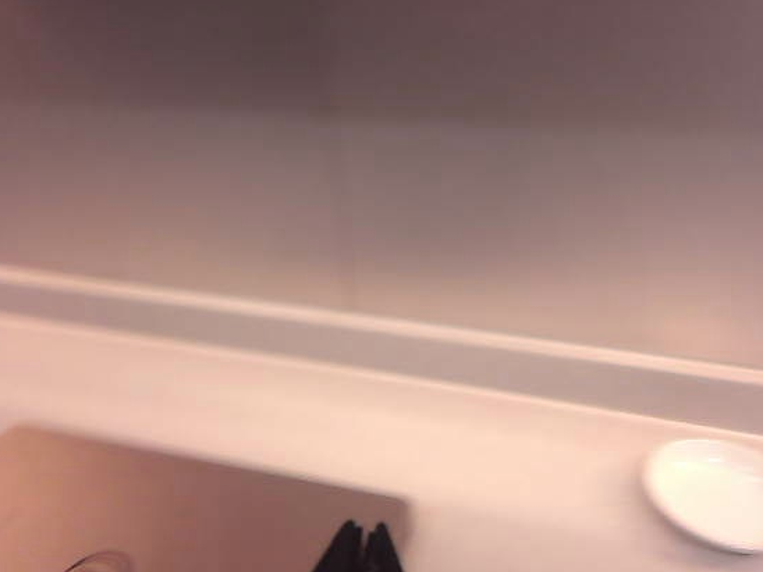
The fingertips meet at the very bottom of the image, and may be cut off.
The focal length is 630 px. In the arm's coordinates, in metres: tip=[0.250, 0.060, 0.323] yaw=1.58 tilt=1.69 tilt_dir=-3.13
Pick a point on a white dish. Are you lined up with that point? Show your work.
White dish: at (726, 496)
Where the gripper would land, going straight down: below the image
Offset right in the image ≈ 0.219 m
Offset up in the image ≈ 0.280 m
Image right, in the arm's axes = (cos(yaw), sin(yaw)) = (cos(1.58), sin(1.58)) = (-0.009, 1.000)
Image up, in the arm's axes = (-sin(yaw), cos(yaw)) = (-1.000, -0.009)
Move = offset right × image right + offset up × image up = 0.219 × (-0.009, 1.000) + 0.280 × (-1.000, -0.009) = (-0.282, 0.216) m
Target = tip + move = (0.250, 0.060) + (-0.282, 0.216) = (-0.032, 0.276) m
Distance to move = √((-0.282)² + 0.216²) = 0.355 m
Lined up (within 0.02 m)? 0.355 ≥ 0.02, so no
